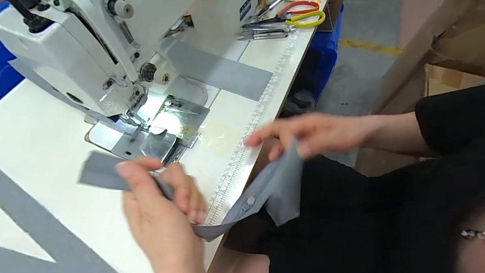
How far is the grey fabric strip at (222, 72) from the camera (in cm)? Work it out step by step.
Opposite edges: (157, 49), (265, 87)
Real span ≈ 23.4 cm
Apparent span = √((265 - 157)² + (87 - 49)²) = 114 px
Focal length ≈ 210 px
Depth = focal length × real span / apparent span = 210 × 23.4 / 114 = 43.1 cm
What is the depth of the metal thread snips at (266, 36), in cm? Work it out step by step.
Opposite edges: (238, 35), (288, 34)
Real span ≈ 11.3 cm
Apparent span = √((288 - 238)² + (35 - 34)²) = 50 px
Depth = focal length × real span / apparent span = 210 × 11.3 / 50 = 47.5 cm
